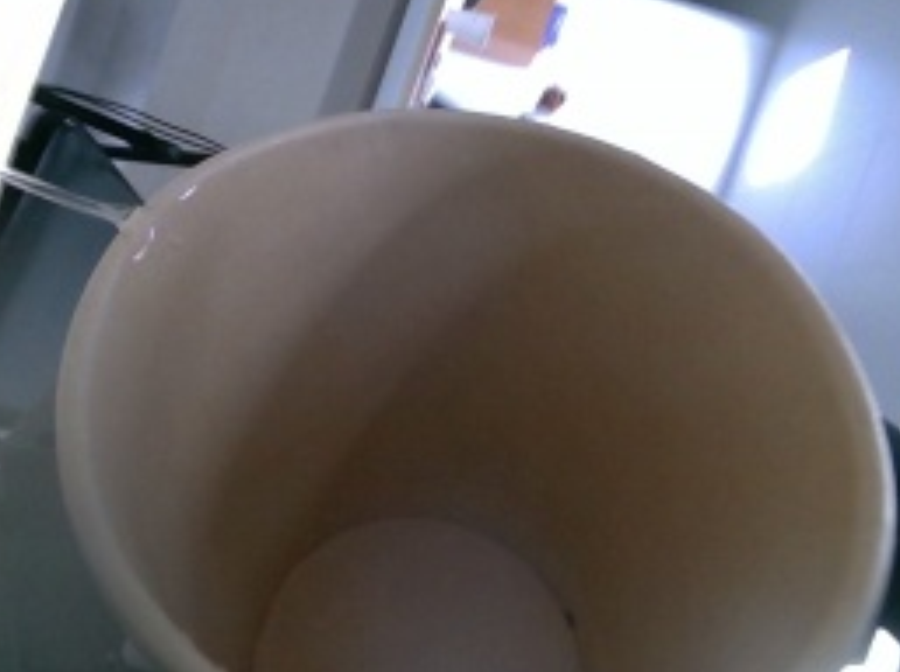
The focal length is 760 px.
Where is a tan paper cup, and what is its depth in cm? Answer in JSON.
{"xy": [457, 306], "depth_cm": 11.5}
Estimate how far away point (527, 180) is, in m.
0.095
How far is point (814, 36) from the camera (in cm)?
248.7
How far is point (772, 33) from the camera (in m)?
2.509
